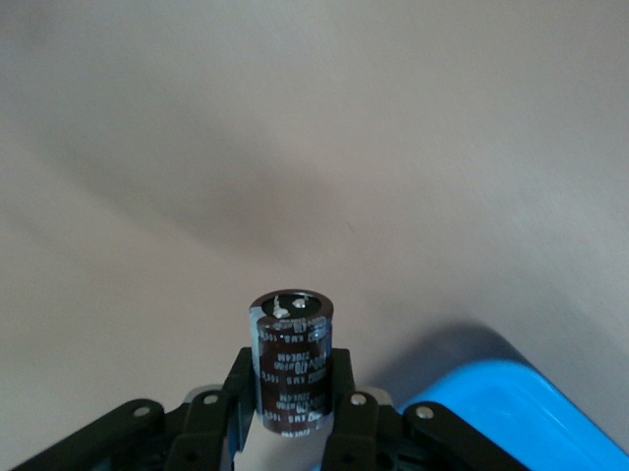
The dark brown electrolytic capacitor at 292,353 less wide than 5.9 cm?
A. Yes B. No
A.
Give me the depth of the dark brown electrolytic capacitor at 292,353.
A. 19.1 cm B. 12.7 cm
B.
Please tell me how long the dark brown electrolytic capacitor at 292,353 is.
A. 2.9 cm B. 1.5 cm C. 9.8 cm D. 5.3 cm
D.
